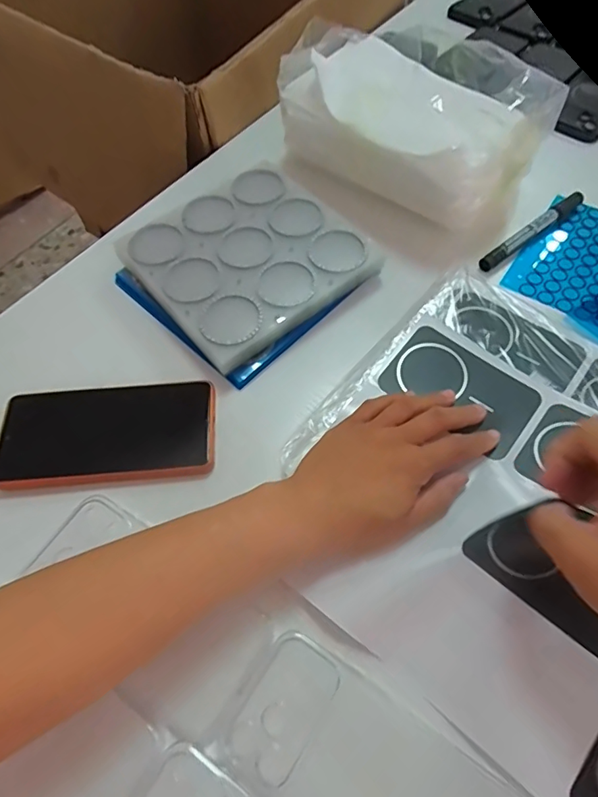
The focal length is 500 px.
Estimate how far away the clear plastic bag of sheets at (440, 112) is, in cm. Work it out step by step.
Edges: (289, 51), (529, 165)
Real size across the view: about 25.5 cm
Size in pixels = sqrt((529 - 289)^2 + (165 - 51)^2) = 266 px
Depth = focal length * real size / size in pixels = 500 * 25.5 / 266 = 47.9 cm
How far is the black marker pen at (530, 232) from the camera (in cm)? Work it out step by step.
Edges: (480, 269), (583, 195)
Real size across the view: about 12.1 cm
Size in pixels = sqrt((583 - 480)^2 + (269 - 195)^2) = 127 px
Depth = focal length * real size / size in pixels = 500 * 12.1 / 127 = 47.6 cm
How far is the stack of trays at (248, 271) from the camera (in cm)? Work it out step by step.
Edges: (168, 314), (326, 208)
Real size across the view: about 17.3 cm
Size in pixels = sqrt((326 - 168)^2 + (314 - 208)^2) = 190 px
Depth = focal length * real size / size in pixels = 500 * 17.3 / 190 = 45.5 cm
